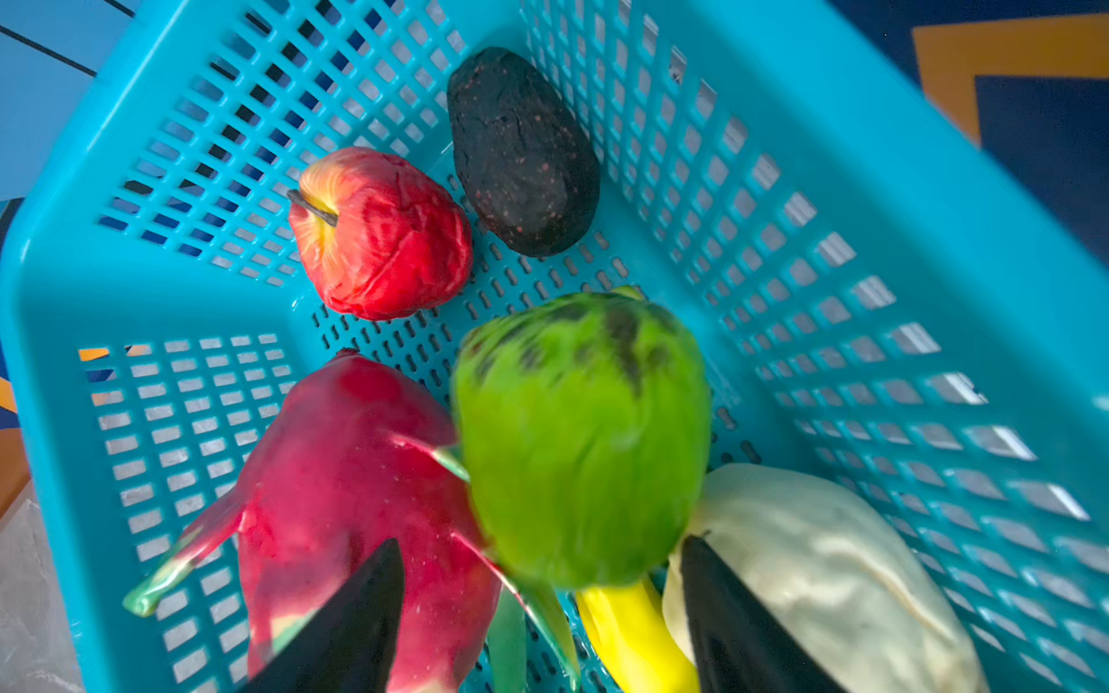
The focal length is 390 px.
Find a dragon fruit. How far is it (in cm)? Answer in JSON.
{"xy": [342, 480], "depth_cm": 12.0}
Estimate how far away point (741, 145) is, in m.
0.087
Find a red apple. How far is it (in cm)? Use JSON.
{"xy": [385, 241], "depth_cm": 14.8}
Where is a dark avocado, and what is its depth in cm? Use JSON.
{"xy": [521, 151], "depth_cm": 13.9}
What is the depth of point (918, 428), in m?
0.087
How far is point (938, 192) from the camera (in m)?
0.060
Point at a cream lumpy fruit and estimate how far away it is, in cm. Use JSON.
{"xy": [827, 558], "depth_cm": 9.9}
